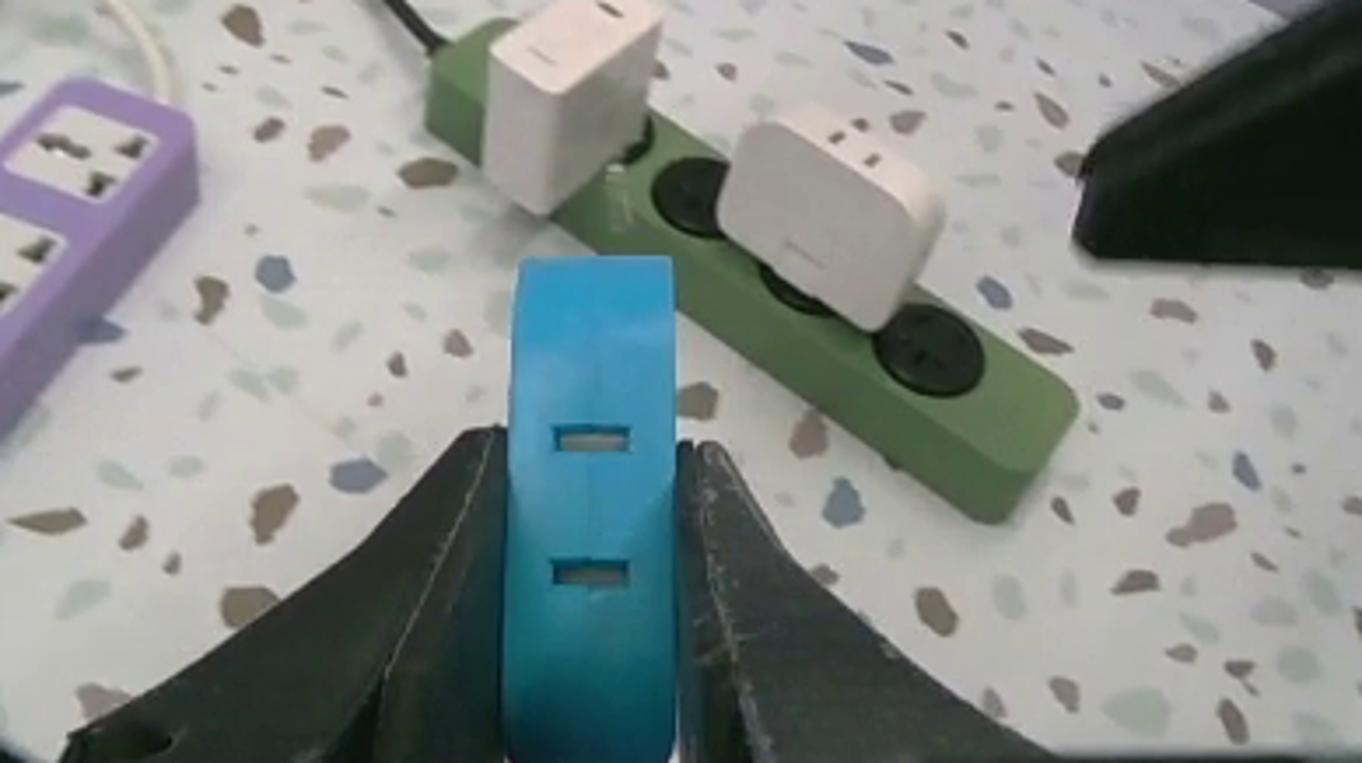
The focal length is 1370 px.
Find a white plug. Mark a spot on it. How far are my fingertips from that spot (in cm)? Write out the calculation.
Where the fingertips would meet: at (594, 464), depth ≈ 14.8 cm
White plug: at (838, 211), depth ≈ 40.2 cm
Forward = object depth - fingertip depth = 40.2 - 14.8 = 25.4 cm
Right of the fingertips ≈ 5.8 cm
Down from the fingertips ≈ -3.2 cm
Total distance = √(forward² + right² + down²) = √(25.4² + 5.8² + (-3.2)²) = 26.2 cm
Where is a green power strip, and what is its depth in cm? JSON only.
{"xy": [940, 393], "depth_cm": 41.7}
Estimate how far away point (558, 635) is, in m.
0.125
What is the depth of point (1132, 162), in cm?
12.7
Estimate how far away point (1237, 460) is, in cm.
46.6
